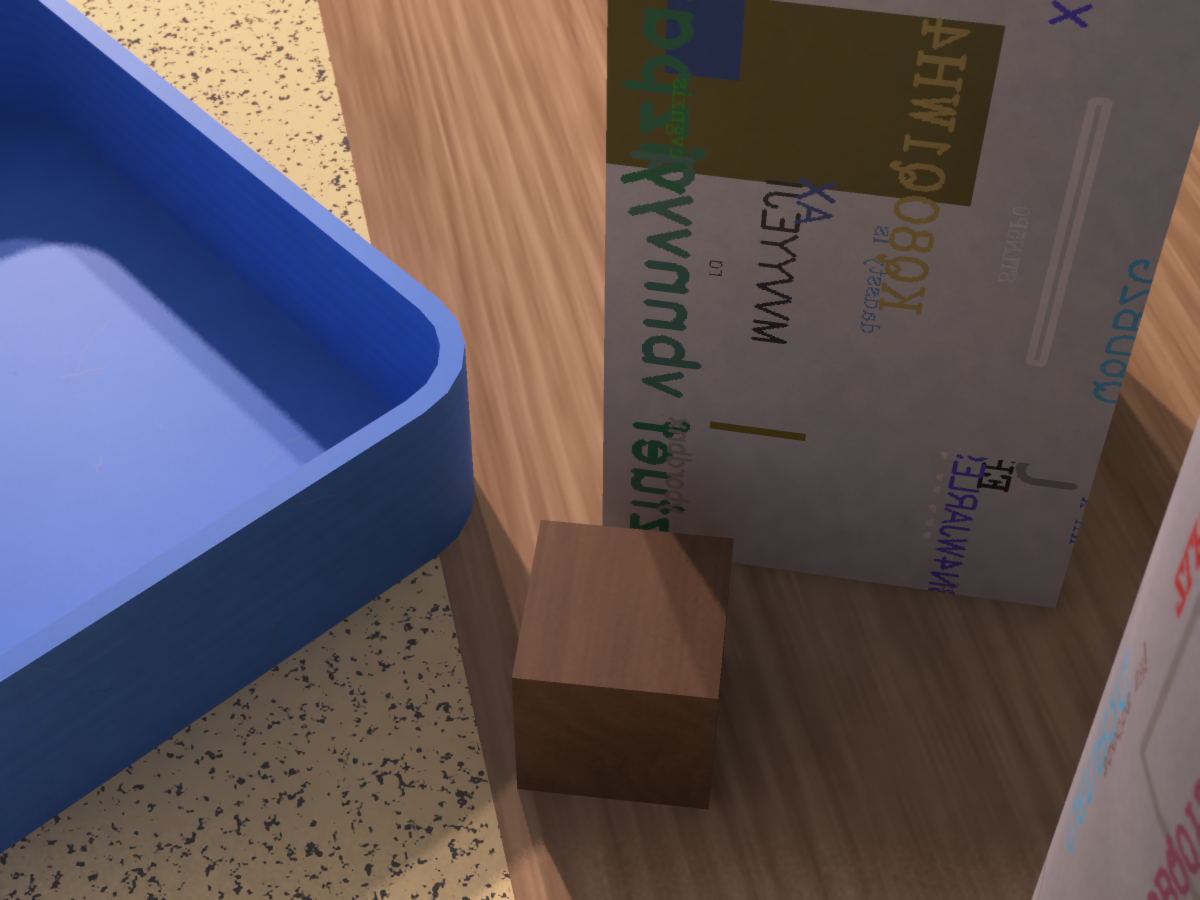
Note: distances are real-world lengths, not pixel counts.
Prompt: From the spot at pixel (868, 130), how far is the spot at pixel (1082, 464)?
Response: Approximately 6.8 cm.

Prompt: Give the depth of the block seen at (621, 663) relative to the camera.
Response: Approximately 26.8 cm.

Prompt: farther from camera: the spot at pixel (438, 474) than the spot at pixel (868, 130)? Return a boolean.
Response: True

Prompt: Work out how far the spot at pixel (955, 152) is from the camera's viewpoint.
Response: Approximately 24.7 cm.

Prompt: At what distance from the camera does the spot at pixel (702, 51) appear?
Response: Approximately 24.2 cm.

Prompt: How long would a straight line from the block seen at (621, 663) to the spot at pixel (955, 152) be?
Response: Approximately 8.3 cm.

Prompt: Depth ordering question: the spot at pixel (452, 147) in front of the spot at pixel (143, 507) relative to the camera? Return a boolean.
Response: False

